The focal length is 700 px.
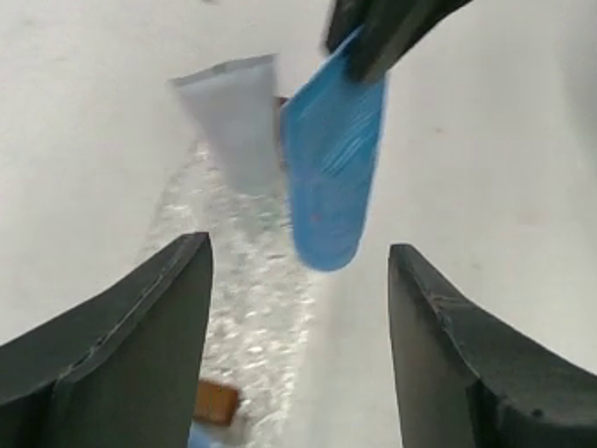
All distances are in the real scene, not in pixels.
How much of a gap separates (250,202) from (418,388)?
0.373 meters

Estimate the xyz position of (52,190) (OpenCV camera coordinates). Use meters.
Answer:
(-0.166, -0.023, 0.474)

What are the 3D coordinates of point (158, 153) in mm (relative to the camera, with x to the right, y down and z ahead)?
(-98, -50, 489)

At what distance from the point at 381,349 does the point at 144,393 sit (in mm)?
349

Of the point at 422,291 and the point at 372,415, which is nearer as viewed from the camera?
the point at 422,291

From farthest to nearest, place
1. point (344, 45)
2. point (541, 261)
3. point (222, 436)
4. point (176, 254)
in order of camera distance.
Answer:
point (541, 261)
point (222, 436)
point (344, 45)
point (176, 254)

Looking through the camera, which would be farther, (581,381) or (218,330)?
(218,330)

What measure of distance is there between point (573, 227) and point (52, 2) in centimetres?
42.7

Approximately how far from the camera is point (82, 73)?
513 mm

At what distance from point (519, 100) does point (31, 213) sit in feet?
1.182

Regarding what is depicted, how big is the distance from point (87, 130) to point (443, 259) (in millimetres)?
264

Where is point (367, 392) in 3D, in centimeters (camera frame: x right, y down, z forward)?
(4.2, 10.1, 42.8)

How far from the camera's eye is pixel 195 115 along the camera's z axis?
333 millimetres

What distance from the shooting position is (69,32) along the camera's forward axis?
1.733 ft

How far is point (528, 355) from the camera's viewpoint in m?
0.086

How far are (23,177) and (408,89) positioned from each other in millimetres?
282

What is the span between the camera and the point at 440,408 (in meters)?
0.082

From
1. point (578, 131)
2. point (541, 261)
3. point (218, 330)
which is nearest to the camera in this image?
point (218, 330)

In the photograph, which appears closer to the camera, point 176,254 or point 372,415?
point 176,254

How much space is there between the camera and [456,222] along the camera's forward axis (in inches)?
18.75

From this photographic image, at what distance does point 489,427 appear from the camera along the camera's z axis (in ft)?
0.202

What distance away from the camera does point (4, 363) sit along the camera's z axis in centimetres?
8.4

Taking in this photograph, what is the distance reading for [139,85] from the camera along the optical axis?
511 mm
